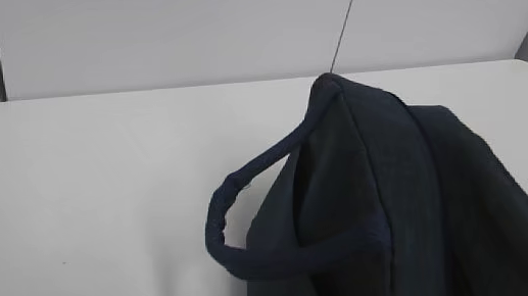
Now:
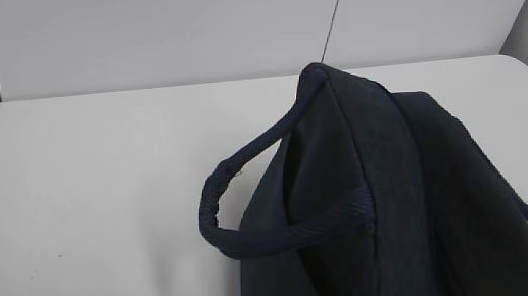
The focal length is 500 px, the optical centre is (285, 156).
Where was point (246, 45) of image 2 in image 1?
[256, 46]
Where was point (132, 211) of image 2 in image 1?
[136, 217]
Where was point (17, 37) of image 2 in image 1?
[23, 34]
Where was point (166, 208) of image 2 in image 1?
[172, 214]
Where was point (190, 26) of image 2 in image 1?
[200, 26]
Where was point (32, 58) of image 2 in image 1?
[37, 56]
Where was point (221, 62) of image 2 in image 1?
[230, 63]
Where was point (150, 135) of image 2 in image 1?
[156, 137]
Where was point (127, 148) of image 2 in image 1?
[132, 151]
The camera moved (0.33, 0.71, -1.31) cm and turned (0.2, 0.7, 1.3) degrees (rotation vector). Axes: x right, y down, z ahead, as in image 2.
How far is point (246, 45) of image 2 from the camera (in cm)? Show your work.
Same point in image 1: (256, 46)
Lens distortion: small
Corrected for the turn = (256, 46) rotated by (-0.2, -0.7, -1.3) degrees = (247, 48)
Parallax in y = 48 − 45 = 3 px, too small to triangulate
Depth ≈ 58.8 cm
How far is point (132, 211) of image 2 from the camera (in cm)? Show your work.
Same point in image 1: (136, 217)
Lens distortion: small
Corrected for the turn = (136, 217) rotated by (-0.2, -0.7, -1.3) degrees = (131, 222)
Parallax in y = 222 − 211 = 11 px
Pixels from centre = 222 − 156 = 66 px
Depth = (focal length × move down − pixels from centre × move ahead) ÷ parallax = (500 × 0.71 − 66 × (-1.31)) ÷ 11 = (355 − (-86.46)) ÷ 11 = 441.46 ÷ 11 = 40.1 cm
